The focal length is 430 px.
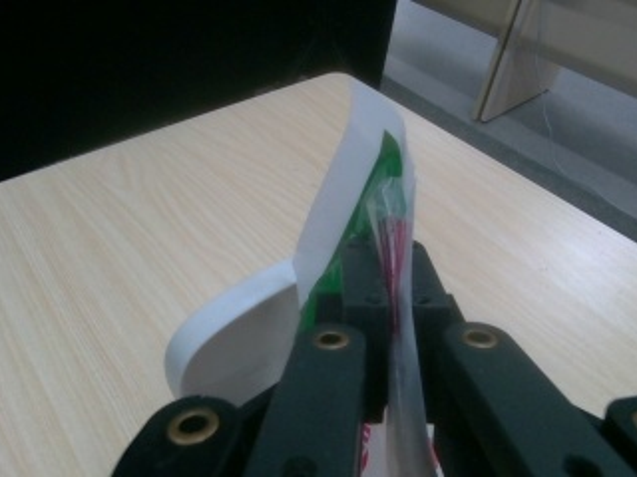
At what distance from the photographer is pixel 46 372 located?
0.993 feet

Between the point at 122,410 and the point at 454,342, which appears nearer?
the point at 454,342

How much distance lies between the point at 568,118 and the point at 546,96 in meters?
0.183

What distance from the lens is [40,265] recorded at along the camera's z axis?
363 millimetres

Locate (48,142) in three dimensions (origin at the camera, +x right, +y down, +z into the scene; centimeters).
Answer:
(-53.3, -19.2, 87.7)

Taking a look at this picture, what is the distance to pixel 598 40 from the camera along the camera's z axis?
4.318 ft

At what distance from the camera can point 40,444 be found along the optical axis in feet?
0.892

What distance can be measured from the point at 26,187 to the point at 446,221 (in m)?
0.407

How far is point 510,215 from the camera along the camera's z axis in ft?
1.429

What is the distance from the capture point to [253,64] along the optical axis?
3.734 feet

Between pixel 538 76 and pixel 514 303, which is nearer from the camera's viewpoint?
pixel 514 303

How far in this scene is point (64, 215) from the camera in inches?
15.84

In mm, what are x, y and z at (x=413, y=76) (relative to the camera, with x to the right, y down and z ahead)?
(443, -756, 1995)

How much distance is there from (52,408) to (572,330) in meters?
0.387

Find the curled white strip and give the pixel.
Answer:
[335, 199]

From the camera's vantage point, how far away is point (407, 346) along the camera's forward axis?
7.8cm

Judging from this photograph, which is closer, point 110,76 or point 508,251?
point 508,251

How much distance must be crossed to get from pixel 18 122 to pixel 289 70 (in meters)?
0.683
